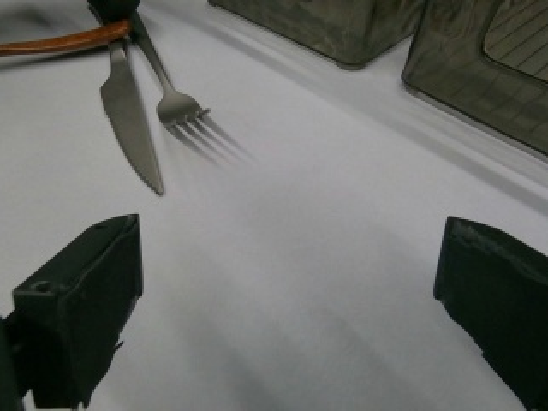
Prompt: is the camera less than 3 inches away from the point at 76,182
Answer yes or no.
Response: no

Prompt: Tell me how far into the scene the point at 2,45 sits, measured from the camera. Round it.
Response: 24 centimetres

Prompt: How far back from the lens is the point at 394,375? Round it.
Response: 12 centimetres

